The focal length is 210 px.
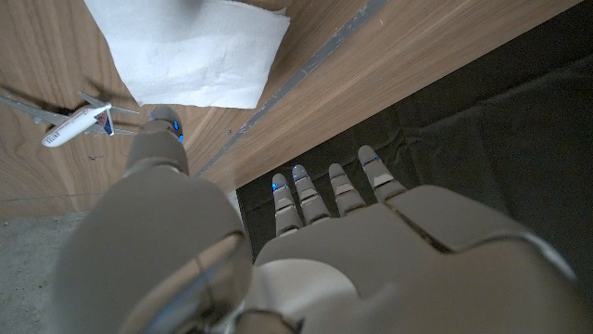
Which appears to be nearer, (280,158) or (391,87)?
(391,87)

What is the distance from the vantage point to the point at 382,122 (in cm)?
45.6

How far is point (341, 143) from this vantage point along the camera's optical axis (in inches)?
21.04

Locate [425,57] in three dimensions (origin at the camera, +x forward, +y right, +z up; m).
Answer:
(0.307, 0.199, 0.157)

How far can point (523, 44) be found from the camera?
302 mm

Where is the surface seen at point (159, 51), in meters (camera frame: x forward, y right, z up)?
(0.194, -0.124, 0.105)

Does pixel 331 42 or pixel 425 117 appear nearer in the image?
pixel 331 42

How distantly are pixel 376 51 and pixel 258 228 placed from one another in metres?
0.711

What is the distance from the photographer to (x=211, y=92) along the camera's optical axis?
0.258m

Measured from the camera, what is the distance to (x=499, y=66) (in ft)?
1.051

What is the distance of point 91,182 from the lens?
1.542 feet

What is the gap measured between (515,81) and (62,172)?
78.2 cm

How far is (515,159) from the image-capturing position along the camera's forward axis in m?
0.310

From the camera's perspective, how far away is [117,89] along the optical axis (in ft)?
0.756

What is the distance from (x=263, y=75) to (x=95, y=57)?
15.9cm

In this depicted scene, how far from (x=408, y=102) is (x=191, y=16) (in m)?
0.401

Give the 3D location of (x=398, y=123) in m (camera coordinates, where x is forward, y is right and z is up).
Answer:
(0.430, 0.223, 0.093)

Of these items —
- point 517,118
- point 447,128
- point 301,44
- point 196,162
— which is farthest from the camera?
point 196,162

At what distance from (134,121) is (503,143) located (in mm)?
550

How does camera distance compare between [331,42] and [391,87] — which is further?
[391,87]

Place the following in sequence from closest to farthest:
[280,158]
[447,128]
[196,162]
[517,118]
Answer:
[517,118], [447,128], [196,162], [280,158]

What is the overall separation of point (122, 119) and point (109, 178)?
27.9cm

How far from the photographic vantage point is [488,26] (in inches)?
10.73
